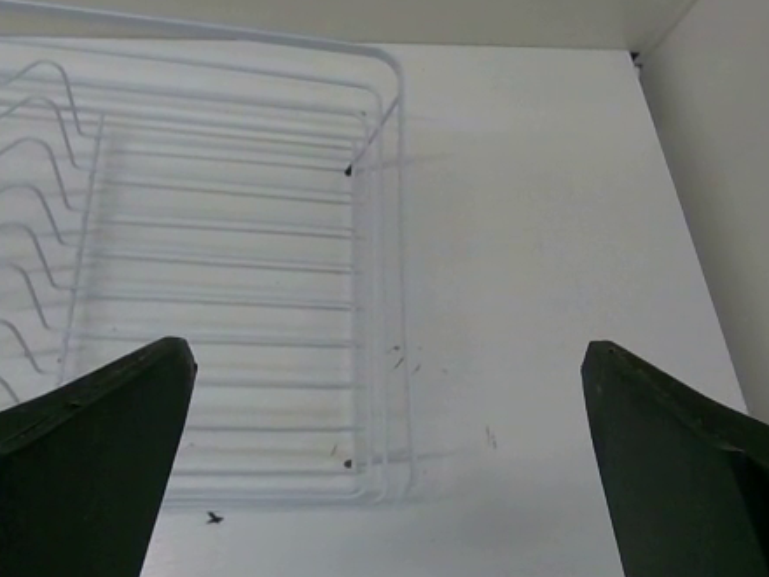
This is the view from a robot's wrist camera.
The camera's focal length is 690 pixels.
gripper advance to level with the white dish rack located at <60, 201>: 0.274 metres.
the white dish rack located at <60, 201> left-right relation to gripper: Left.
